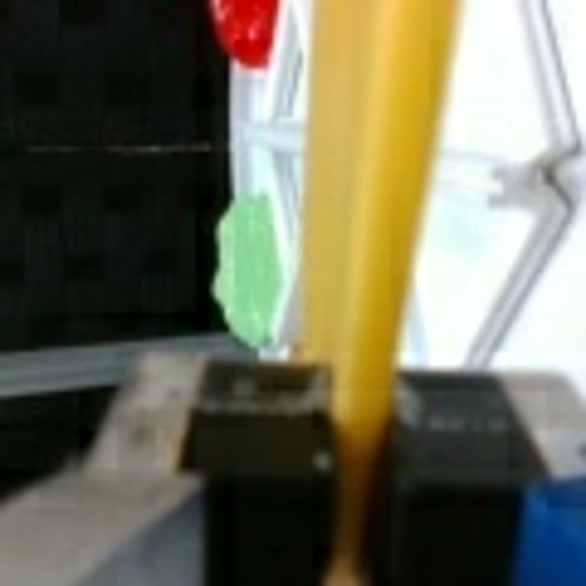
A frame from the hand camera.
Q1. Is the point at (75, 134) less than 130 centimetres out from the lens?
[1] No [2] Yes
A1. 2

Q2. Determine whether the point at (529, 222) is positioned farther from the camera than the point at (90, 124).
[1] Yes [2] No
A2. 2

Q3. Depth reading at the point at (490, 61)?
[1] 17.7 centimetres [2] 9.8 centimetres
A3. 1

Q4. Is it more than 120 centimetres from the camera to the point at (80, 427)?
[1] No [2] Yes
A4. 1

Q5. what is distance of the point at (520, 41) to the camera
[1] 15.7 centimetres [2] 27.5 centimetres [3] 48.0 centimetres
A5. 1

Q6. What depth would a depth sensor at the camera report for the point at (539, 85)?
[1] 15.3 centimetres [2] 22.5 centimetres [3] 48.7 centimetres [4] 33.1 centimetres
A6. 1

